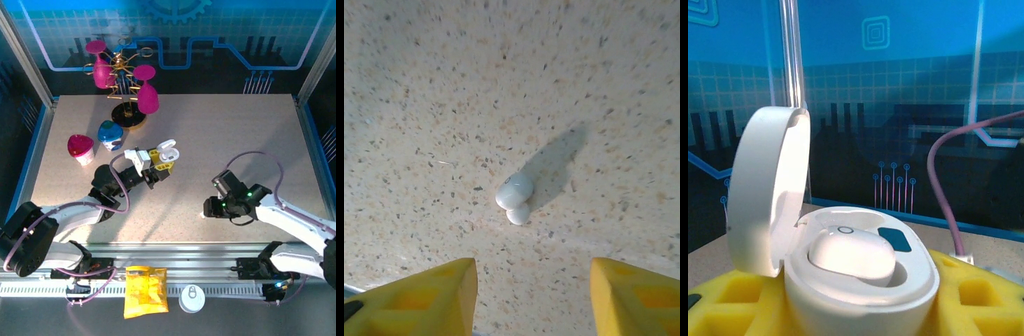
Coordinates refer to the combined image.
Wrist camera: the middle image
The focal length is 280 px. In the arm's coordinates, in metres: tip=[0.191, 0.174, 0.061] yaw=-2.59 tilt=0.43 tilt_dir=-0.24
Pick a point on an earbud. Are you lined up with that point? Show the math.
Earbud: pixel (514, 191)
Going straight down, the gripper lands at: (564, 221)
Error right in the picture ≈ -0.022 m
Error up in the picture ≈ 0.018 m
Picture right, in the arm's axes = (cos(yaw), sin(yaw)) = (cos(-2.59), sin(-2.59)) = (-0.852, -0.524)
Picture up, in the arm's axes = (-sin(yaw), cos(yaw)) = (0.524, -0.852)
Move = error right * picture right + error up * picture up = -0.022 * (-0.852, -0.524) + 0.018 * (0.524, -0.852) = (0.028, -0.004) m
Goal = tip + move = (0.191, 0.174) + (0.028, -0.004) = (0.219, 0.170) m
Length of the move = sqrt(0.028^2 + (-0.004)^2) = 0.028 m
Lined up (within 0.02 m)? 0.028 >= 0.02, so no
